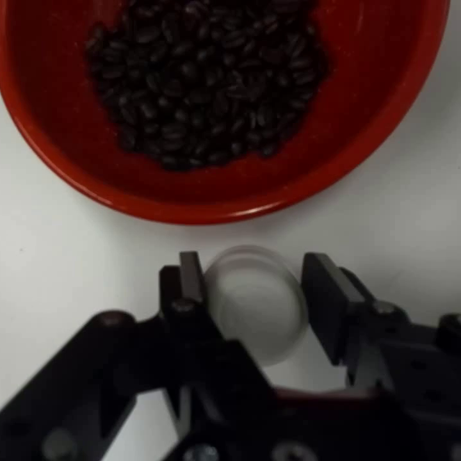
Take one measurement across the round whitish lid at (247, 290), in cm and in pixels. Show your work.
True size ≈ 3.9 cm
Endpoints: (222, 252), (290, 352)
Size in pixels = sqrt((290 - 222)^2 + (352 - 252)^2) = 121 px
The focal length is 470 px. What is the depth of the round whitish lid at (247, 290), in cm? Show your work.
Distance = focal length * true size / size in pixels = 470 * 3.9 / 121 = 15.1 cm
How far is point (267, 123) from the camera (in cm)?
20.3
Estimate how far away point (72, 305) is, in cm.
22.7
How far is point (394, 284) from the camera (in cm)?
20.0
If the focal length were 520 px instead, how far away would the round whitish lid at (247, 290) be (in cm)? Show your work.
Distance = focal length * true size / size in pixels = 520 * 3.9 / 121 = 16.8 cm
